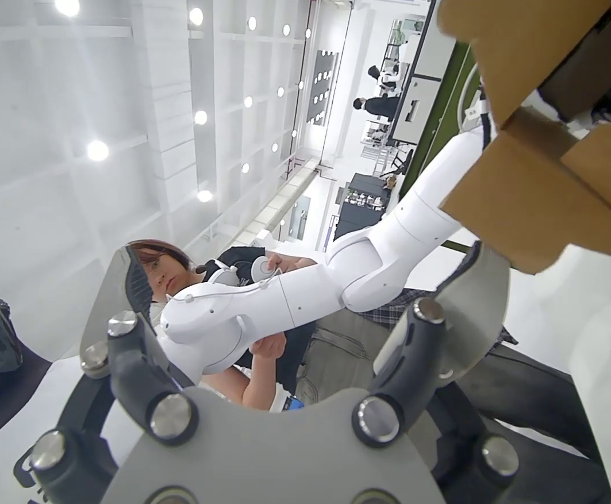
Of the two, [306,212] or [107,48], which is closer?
[107,48]

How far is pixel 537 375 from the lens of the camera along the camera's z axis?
0.656 meters

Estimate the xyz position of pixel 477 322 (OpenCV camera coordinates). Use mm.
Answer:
(49, 20, 82)

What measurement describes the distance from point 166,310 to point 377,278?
1.090 ft

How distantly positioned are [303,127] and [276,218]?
2.357 meters

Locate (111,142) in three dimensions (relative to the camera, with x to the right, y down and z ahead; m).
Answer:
(-2.824, -1.570, 3.572)

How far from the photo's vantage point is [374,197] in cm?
446.9

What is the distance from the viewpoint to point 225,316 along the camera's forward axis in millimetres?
426

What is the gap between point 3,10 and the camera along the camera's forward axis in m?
2.071

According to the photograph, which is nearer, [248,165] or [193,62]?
[193,62]

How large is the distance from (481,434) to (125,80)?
492.9 centimetres

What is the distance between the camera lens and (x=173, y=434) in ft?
0.177

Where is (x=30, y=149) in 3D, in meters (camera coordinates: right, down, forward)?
(-3.350, -1.225, 2.841)

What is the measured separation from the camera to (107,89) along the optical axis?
329.4 centimetres

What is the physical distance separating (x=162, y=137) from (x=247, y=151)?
6.244ft

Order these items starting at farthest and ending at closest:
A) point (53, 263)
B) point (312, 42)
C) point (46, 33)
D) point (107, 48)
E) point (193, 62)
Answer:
point (312, 42) > point (193, 62) > point (53, 263) > point (107, 48) > point (46, 33)

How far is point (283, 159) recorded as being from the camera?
6591 millimetres

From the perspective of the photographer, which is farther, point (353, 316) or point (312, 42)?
point (312, 42)

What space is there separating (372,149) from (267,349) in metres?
5.884

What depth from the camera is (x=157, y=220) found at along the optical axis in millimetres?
4443

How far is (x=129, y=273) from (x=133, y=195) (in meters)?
4.944

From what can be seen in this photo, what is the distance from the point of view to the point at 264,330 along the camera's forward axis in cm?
44.6

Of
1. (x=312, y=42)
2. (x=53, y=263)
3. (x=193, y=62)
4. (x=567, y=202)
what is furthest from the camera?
(x=312, y=42)
